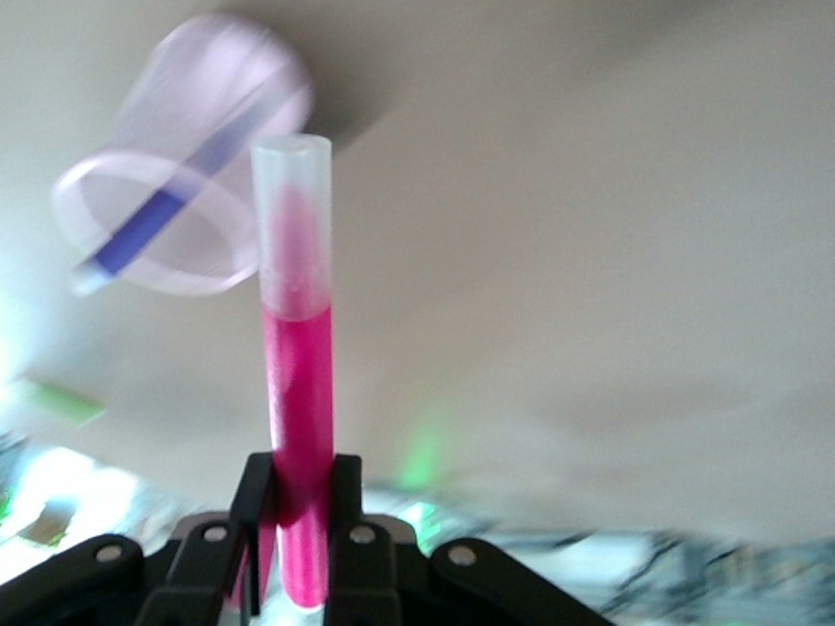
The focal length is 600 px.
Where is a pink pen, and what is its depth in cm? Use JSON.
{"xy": [289, 165], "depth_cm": 11.5}
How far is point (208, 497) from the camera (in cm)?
127.5
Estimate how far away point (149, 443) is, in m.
0.999
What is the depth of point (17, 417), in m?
1.073
